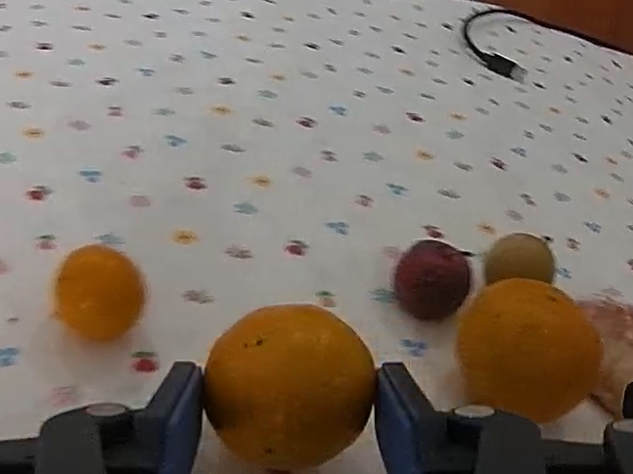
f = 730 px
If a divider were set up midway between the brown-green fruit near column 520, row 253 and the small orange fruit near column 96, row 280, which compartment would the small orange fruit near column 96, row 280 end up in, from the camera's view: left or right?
left
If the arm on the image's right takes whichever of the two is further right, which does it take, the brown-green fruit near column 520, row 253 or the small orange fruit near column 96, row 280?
the brown-green fruit
